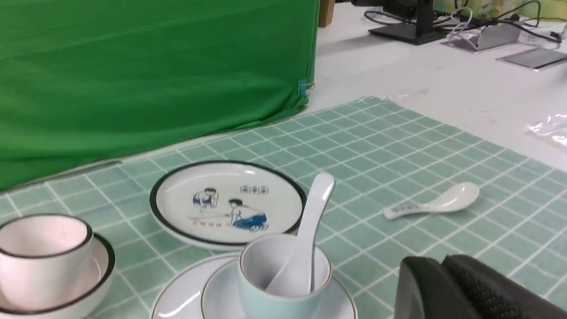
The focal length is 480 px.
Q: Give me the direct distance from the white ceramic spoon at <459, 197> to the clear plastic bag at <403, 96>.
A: approximately 16.6 inches
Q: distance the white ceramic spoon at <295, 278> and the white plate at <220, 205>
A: approximately 8.4 inches
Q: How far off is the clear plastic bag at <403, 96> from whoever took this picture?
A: approximately 39.4 inches
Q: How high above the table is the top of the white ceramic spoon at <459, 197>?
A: approximately 1.1 inches
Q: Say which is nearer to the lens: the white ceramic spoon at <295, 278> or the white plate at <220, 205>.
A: the white ceramic spoon
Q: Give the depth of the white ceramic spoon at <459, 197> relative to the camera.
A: approximately 24.6 inches
